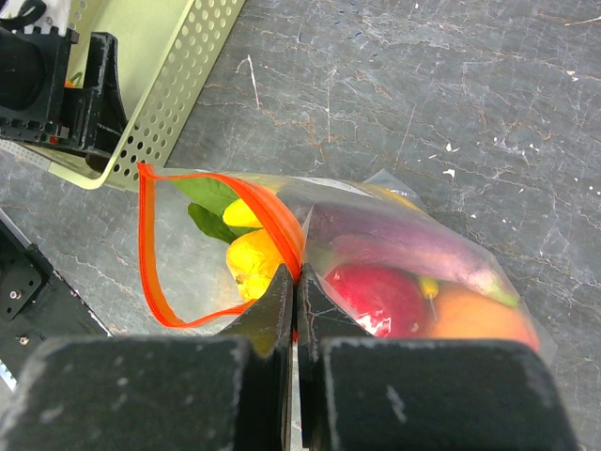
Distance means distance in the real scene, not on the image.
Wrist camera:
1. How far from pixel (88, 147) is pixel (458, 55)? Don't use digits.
thirty-five centimetres
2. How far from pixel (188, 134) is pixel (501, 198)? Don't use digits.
thirty-three centimetres
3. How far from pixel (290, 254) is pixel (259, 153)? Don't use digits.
twenty-eight centimetres
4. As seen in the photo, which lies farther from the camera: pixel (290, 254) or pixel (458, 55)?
pixel (458, 55)
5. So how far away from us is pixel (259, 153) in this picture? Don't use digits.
thirty-nine centimetres
